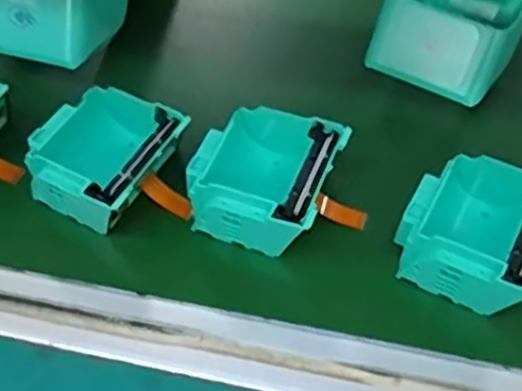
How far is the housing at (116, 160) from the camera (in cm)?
39.7
